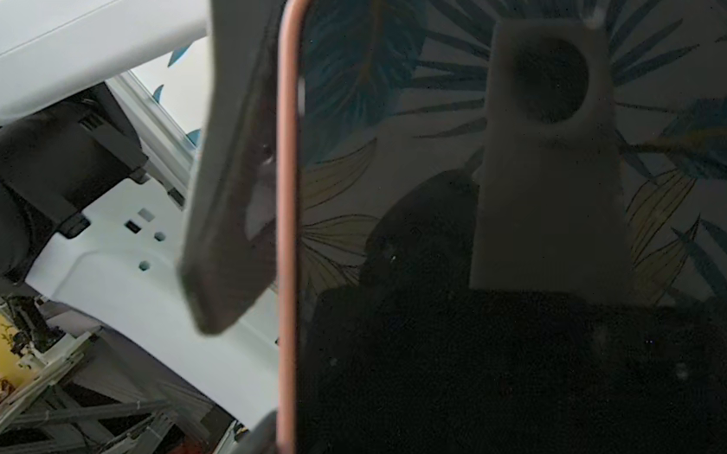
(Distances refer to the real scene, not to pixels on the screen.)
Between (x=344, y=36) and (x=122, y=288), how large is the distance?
31.4cm

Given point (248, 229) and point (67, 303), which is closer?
point (248, 229)

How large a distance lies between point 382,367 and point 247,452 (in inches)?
0.92

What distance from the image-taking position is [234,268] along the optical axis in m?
0.100

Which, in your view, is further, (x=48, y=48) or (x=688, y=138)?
(x=48, y=48)

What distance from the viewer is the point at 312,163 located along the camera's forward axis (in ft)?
0.283

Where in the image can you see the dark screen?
(543, 316)

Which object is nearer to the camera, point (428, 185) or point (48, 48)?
point (428, 185)

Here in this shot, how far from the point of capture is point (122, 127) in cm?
39.2

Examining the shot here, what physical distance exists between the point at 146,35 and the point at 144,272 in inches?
5.19

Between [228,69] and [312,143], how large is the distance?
0.102ft

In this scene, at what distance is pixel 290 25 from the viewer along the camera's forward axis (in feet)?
0.273

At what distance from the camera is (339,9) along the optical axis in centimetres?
8.1

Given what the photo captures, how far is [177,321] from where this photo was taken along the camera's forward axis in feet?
1.232

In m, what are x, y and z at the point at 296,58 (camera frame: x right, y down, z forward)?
(-0.009, -0.022, 0.084)

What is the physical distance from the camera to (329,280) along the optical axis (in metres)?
0.090

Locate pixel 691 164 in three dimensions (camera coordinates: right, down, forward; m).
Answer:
(0.044, -0.007, 0.071)

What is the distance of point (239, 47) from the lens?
110mm
